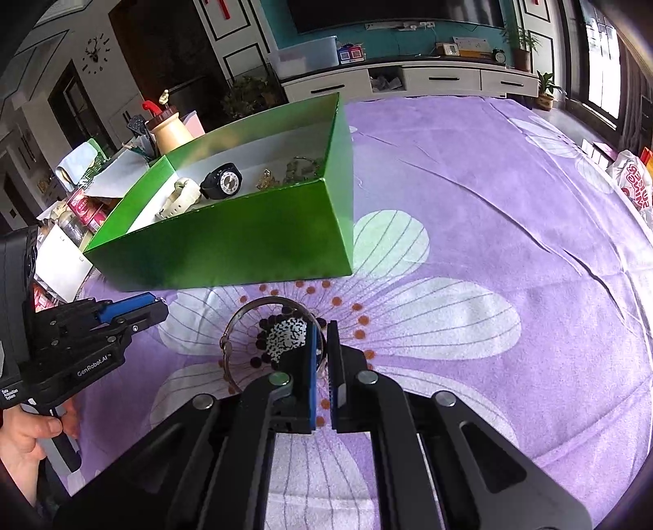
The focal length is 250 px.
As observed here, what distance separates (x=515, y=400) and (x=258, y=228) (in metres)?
0.168

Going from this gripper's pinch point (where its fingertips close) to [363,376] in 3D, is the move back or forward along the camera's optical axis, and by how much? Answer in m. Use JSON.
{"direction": "back", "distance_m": 0.055}

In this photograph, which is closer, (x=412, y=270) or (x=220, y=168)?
(x=412, y=270)

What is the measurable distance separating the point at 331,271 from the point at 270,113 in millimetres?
222

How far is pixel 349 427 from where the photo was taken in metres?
0.062

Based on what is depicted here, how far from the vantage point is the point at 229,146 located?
0.296m

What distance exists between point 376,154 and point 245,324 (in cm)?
22.5

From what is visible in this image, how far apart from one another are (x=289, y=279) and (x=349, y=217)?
59mm

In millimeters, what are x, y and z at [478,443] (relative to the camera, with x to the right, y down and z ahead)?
(41, 47, 44)

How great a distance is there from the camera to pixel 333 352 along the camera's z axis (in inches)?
3.62

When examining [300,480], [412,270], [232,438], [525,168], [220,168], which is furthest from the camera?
[220,168]

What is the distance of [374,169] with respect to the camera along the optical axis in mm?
242

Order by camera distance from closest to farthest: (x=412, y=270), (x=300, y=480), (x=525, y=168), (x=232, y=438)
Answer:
(x=232, y=438) < (x=300, y=480) < (x=412, y=270) < (x=525, y=168)

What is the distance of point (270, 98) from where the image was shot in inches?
61.63

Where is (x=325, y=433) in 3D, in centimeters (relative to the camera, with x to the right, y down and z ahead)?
(0.1, 8.5, 10.6)

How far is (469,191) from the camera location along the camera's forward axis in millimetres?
188

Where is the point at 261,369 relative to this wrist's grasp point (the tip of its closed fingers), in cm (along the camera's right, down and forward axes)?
(-3.8, 2.6, 0.9)

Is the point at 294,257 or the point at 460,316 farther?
the point at 294,257

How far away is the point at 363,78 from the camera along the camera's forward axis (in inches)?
52.73

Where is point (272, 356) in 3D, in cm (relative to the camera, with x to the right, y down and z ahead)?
(-3.0, 5.5, 14.2)

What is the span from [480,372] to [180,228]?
0.191m

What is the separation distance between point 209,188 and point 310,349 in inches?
10.03

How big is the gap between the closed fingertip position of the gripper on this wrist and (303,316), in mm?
29

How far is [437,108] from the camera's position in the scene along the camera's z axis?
0.331m

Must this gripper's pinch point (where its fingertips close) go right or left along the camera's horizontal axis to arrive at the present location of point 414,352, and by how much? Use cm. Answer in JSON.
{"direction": "right", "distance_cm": 4.7}

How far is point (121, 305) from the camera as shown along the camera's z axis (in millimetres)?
167

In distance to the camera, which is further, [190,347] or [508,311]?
[190,347]
